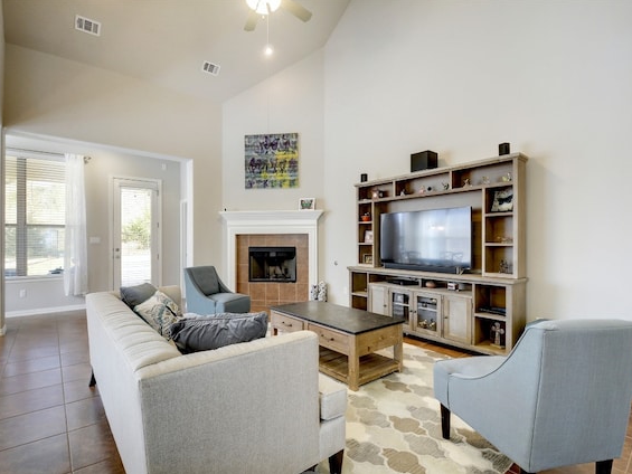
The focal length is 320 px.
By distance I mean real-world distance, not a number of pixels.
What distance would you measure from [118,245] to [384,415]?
5746 millimetres

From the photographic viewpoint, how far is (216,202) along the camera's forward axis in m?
5.77

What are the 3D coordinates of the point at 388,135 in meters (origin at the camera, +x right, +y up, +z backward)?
(1.06, 1.48, -4.81)

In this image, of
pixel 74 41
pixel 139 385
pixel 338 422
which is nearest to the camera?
pixel 139 385

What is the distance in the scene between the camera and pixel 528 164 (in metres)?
3.53

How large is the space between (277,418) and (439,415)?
146cm

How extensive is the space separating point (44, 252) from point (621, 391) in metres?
7.15

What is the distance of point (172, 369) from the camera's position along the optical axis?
1135 millimetres

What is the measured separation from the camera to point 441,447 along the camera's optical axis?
1.97 meters

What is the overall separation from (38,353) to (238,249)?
300cm

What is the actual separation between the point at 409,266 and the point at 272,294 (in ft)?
8.02

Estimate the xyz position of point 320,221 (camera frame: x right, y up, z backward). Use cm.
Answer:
(7, 26, -557)

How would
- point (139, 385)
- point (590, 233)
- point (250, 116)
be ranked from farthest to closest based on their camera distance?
point (250, 116), point (590, 233), point (139, 385)

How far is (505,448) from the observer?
160 cm

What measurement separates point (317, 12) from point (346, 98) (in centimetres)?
131

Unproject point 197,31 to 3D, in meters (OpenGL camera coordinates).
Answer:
(-1.67, 2.89, -4.49)

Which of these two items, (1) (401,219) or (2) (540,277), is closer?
(2) (540,277)

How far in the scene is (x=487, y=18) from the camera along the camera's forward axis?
3842 millimetres

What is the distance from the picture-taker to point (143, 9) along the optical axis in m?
3.95

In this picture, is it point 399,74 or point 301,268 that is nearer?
point 399,74

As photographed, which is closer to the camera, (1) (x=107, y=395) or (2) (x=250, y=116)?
(1) (x=107, y=395)

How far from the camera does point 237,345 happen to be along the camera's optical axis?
1372mm

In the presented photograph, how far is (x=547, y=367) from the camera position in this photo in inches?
57.3
